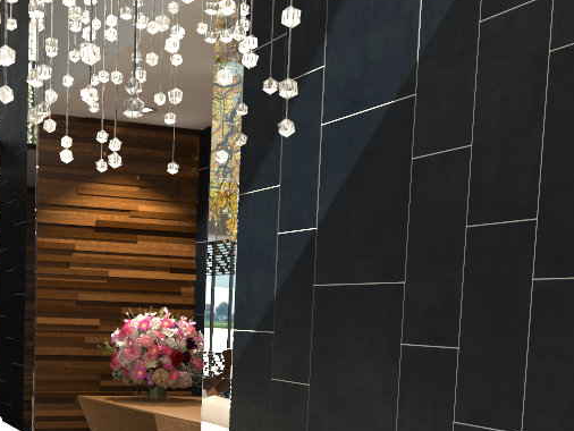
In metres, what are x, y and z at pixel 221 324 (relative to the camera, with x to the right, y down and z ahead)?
(-0.28, 0.46, 4.22)

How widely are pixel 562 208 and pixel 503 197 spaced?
222mm

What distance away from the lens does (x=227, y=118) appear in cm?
433

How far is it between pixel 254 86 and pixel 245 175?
0.34 metres

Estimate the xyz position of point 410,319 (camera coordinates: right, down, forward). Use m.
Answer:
(0.37, 0.32, 3.02)

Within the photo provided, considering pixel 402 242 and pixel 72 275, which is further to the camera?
pixel 72 275

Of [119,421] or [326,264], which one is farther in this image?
[119,421]

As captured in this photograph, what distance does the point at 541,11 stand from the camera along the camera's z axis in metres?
2.68

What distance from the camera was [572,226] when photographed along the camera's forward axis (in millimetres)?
2490

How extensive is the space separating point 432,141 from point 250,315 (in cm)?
127

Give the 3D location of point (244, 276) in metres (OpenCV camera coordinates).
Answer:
(-0.17, 0.25, 4.06)

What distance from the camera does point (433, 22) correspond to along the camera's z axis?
3.09 metres

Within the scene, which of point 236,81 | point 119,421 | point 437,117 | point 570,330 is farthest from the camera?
point 119,421

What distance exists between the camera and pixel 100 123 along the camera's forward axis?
754cm

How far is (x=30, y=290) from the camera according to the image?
289 inches

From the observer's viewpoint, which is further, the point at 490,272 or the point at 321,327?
the point at 321,327

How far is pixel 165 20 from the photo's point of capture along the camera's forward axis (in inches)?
117

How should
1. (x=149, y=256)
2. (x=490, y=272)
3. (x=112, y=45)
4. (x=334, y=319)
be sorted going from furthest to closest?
1. (x=149, y=256)
2. (x=112, y=45)
3. (x=334, y=319)
4. (x=490, y=272)

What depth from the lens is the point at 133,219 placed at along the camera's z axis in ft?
25.0

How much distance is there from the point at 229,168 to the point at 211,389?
952mm

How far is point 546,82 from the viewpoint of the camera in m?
2.64

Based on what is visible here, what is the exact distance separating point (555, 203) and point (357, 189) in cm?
91

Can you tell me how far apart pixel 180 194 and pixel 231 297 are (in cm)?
376
